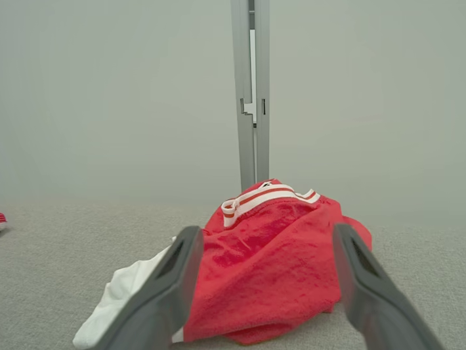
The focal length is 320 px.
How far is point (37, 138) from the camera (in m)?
0.930
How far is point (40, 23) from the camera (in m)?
0.787
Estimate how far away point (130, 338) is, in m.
0.068
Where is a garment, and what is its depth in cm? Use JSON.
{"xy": [268, 285], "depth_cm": 26.2}
